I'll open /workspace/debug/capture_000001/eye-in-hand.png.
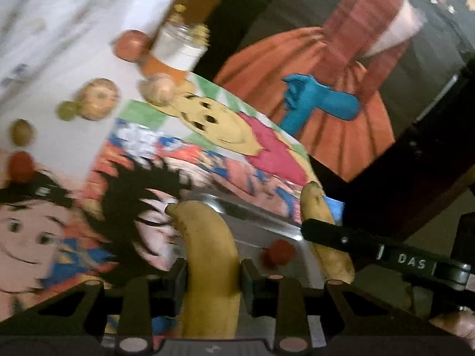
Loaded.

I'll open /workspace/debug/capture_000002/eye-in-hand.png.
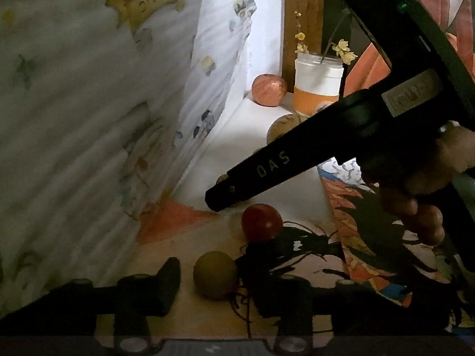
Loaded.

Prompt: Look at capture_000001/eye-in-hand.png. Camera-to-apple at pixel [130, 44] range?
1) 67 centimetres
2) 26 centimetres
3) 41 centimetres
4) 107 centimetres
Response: 3) 41 centimetres

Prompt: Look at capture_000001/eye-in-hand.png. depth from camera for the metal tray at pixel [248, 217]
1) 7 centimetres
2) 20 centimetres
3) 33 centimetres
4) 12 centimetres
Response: 3) 33 centimetres

